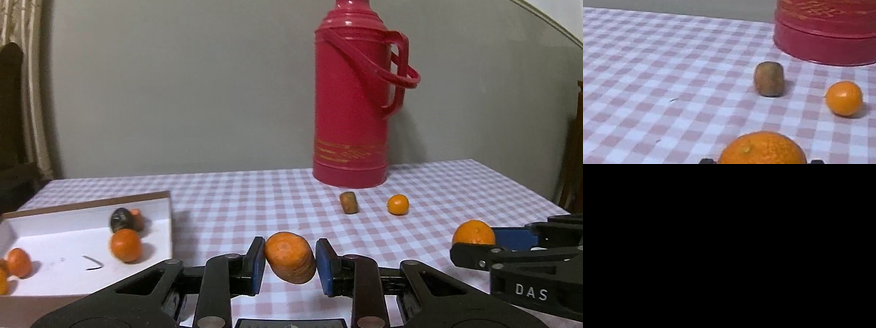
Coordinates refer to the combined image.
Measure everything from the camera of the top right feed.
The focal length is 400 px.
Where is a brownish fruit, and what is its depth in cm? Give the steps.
Position in the image: (770, 78)
Edge pixels: (770, 61), (770, 98)
Span in pixels = 98 − 61 = 37 px
Real span ≈ 3.5 cm
Distance = focal length × real span ÷ span in pixels = 400 × 3.5 ÷ 37 = 37.8 cm
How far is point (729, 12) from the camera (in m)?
0.63
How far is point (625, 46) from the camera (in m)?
0.49
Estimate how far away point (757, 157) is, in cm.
13.2
